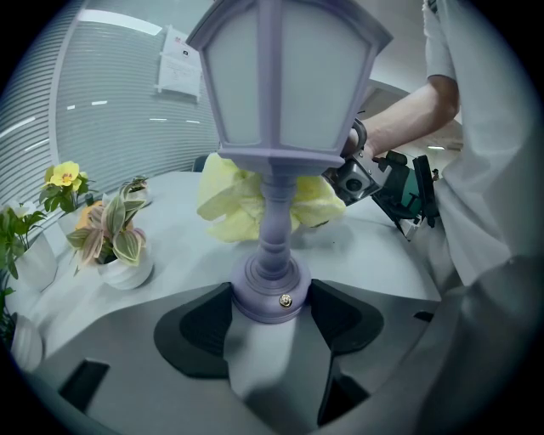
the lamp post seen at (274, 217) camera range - 7cm
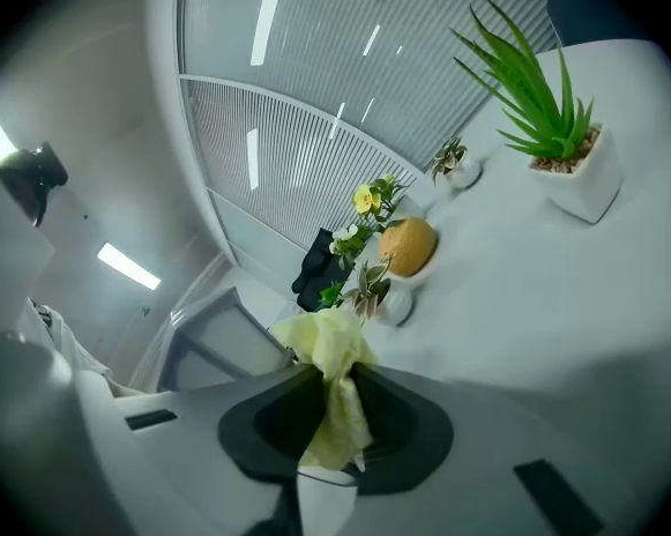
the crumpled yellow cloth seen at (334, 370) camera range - 9cm
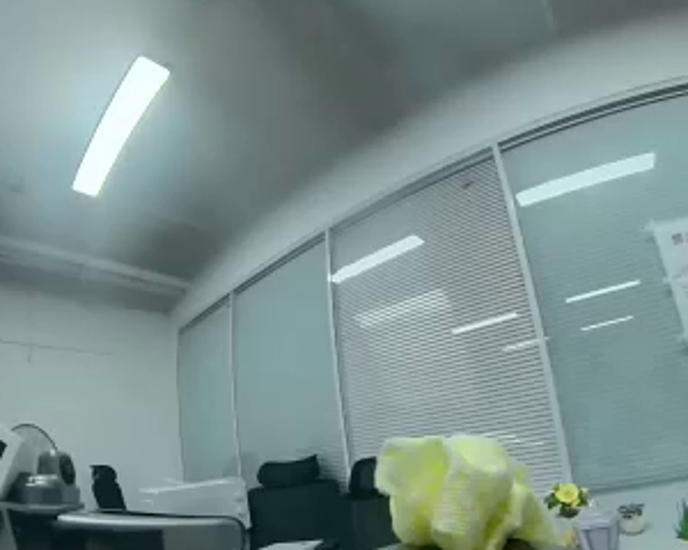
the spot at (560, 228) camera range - 130cm
